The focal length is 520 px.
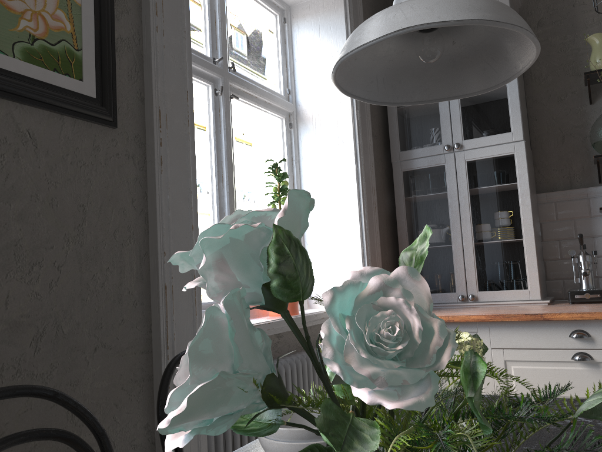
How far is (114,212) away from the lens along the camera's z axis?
144 centimetres

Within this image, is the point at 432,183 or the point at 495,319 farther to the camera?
the point at 432,183

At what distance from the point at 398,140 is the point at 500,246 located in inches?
35.9

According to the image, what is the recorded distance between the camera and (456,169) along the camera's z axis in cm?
347

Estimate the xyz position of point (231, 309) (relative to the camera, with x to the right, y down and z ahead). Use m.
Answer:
(-0.05, 0.05, 0.31)

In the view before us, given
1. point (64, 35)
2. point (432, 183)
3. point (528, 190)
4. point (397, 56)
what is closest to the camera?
point (397, 56)

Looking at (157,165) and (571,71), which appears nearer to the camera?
(157,165)

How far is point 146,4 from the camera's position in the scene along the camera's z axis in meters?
1.61

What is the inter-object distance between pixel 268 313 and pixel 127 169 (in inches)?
54.0

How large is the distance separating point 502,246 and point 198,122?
19.4 feet

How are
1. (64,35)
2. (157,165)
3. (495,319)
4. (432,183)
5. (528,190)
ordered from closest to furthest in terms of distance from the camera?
(64,35) < (157,165) < (495,319) < (528,190) < (432,183)

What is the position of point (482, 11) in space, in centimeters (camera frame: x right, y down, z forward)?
(25, -33, 81)

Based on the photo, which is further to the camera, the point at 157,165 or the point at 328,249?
the point at 328,249

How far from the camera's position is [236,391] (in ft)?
0.99

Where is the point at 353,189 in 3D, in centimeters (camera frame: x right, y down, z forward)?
(17, -21, 296)

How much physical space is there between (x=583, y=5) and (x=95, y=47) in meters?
3.00

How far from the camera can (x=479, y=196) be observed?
10.1ft

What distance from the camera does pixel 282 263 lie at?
306 mm

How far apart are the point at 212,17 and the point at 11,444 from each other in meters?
2.17

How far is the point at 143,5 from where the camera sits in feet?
5.29

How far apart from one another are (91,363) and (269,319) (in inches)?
44.1

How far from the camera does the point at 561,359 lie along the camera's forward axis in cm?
240

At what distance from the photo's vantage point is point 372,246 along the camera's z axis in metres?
2.99
